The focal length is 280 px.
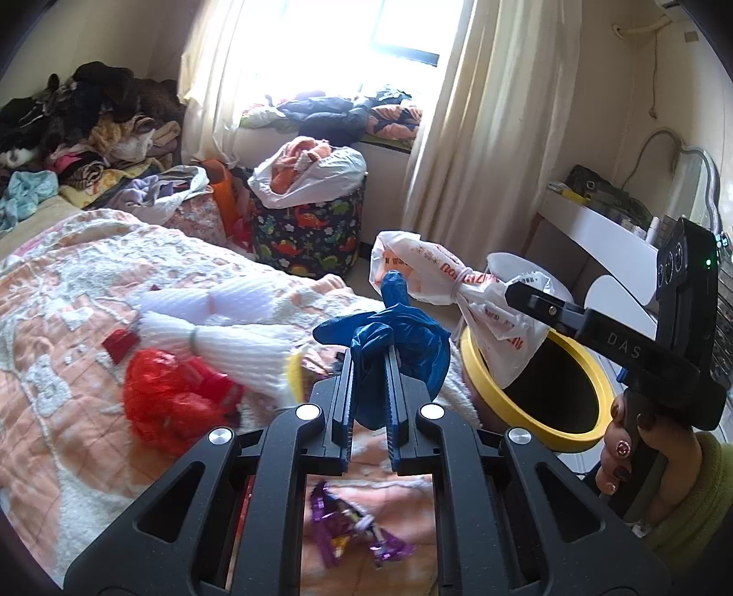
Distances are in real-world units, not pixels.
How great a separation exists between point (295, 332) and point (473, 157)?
3.795ft

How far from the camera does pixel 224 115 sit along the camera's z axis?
3.839 feet

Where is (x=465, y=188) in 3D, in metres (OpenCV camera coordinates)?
(0.453, -0.475, 1.167)

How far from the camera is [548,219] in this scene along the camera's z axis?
1.071 m

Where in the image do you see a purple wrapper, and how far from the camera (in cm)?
(353, 527), 12.6 cm

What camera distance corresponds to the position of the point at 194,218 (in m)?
1.065

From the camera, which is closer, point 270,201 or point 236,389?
point 236,389

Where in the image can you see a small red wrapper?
(119, 345)

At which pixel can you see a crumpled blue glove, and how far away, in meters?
(402, 339), 0.128 meters

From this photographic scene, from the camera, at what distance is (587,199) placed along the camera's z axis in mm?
941

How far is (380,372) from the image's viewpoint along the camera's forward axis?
11.5 cm

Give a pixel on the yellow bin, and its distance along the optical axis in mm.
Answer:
[572, 440], 205 mm

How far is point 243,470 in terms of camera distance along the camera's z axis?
0.200ft

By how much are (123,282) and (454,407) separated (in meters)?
0.448

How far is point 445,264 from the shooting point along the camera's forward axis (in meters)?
0.203

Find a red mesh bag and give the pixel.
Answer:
(170,404)

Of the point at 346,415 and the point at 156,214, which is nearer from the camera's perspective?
the point at 346,415

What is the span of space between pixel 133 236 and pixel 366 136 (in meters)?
1.195

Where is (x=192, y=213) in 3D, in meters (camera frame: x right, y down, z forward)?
(-0.769, -0.350, 1.047)

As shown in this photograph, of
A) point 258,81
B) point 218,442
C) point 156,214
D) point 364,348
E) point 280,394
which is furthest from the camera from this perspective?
point 258,81

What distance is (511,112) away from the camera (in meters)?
0.954

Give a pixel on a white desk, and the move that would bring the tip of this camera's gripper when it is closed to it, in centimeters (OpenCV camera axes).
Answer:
(595, 229), offset (76.6, -24.4, 56.3)

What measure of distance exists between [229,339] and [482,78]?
1.340m
